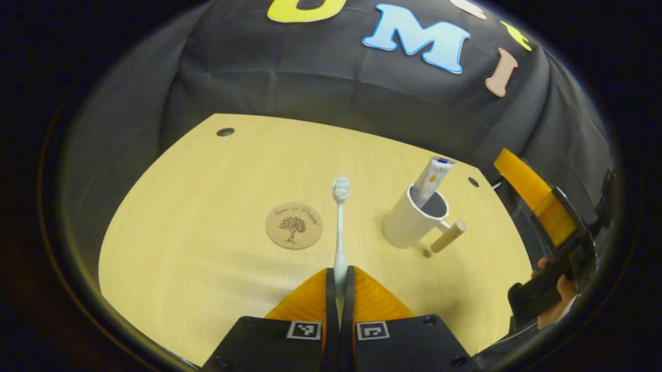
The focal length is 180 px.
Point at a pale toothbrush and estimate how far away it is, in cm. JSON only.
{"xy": [341, 186], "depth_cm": 15.1}
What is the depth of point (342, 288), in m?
0.120
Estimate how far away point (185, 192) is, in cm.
31.2
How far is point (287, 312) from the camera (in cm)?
7.9
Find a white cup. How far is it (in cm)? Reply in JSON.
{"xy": [408, 222], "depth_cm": 29.8}
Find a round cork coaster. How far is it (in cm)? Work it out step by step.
Pixel: (292, 221)
Opposite edges: (265, 225), (322, 225)
Apparent size = 322 − 265 = 57 px
Real size ≈ 10.7 cm
Distance from the camera = focal length × real size ÷ apparent size = 180 × 10.7 ÷ 57 = 33.8 cm
